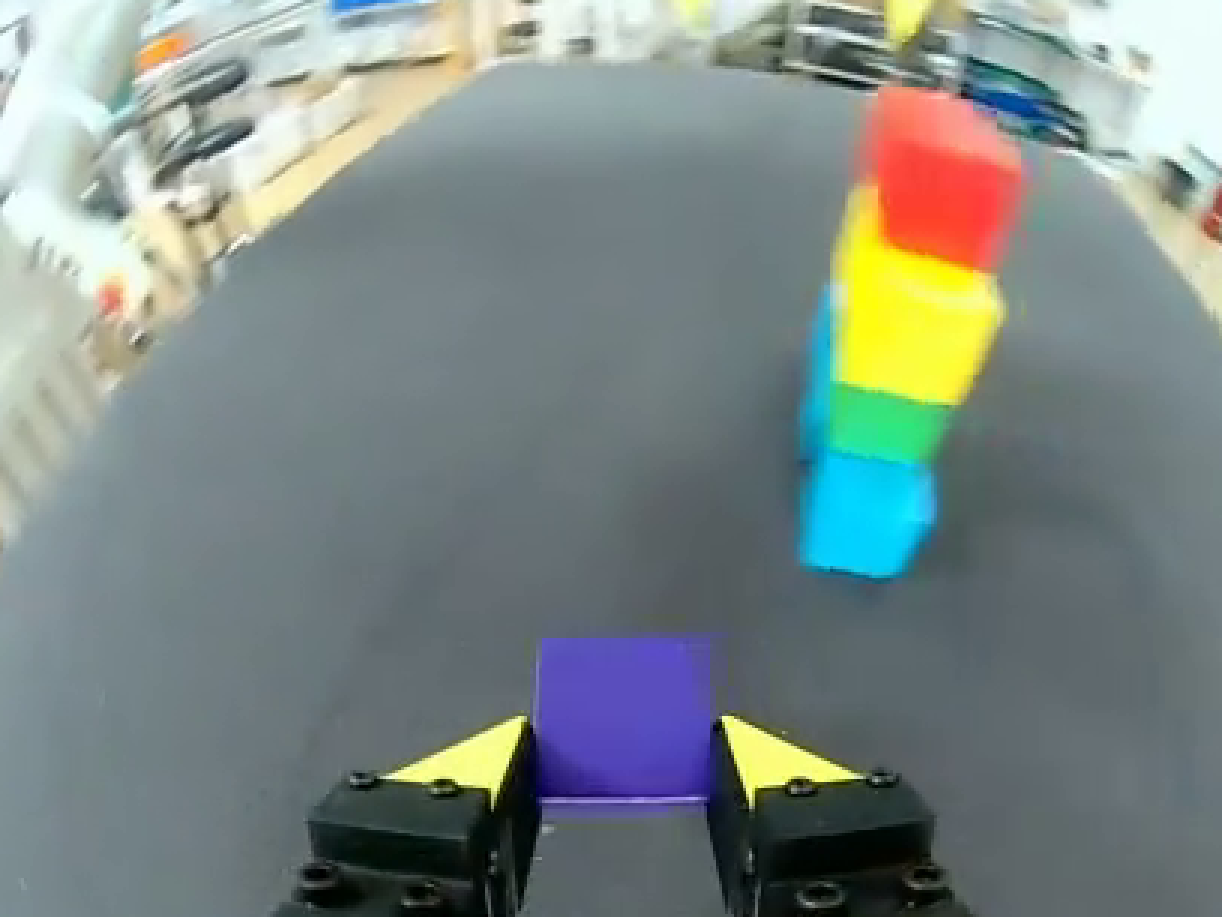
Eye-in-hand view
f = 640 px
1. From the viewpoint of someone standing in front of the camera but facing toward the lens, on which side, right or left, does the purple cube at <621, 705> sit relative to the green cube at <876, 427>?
Right.
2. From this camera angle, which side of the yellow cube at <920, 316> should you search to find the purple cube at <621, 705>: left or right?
Left.
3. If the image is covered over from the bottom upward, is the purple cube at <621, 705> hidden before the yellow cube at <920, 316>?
Yes.
